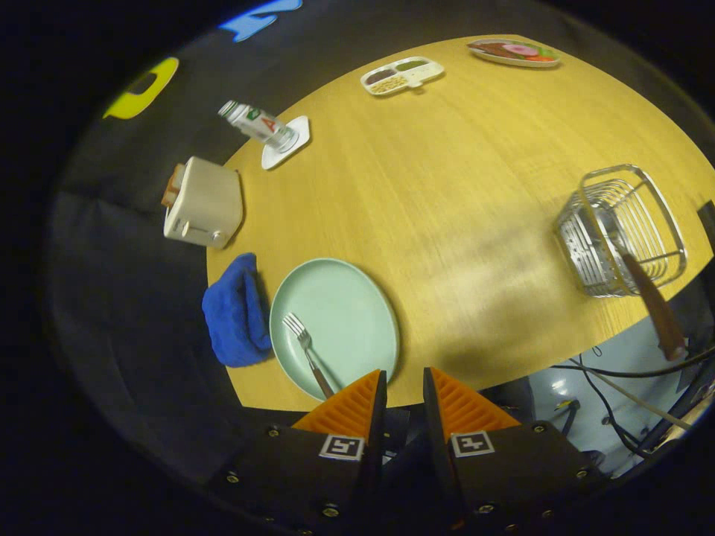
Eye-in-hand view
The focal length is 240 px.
distance the plate at pixel (354, 305) to the toaster at pixel (204, 205) (m)	0.389
camera depth of the desk at pixel (459, 193) (m)	0.255
the blue cloth at pixel (237, 313) to the fork at pixel (305, 344) dist (m)	0.125
